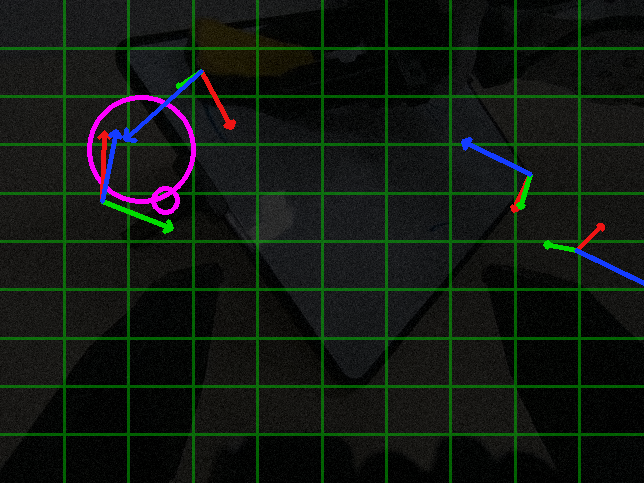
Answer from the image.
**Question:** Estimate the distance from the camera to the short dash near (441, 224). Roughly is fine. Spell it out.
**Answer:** twenty-six centimetres

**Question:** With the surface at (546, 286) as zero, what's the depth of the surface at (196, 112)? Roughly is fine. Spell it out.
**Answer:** eleven centimetres

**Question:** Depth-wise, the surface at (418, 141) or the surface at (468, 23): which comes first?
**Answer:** the surface at (468, 23)

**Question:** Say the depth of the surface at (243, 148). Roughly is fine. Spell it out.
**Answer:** twenty centimetres

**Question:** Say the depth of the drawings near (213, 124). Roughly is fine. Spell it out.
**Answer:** nineteen centimetres

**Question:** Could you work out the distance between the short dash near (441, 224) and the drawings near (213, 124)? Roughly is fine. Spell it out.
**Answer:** sixteen centimetres

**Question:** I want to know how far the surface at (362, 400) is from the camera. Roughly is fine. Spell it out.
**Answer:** nineteen centimetres

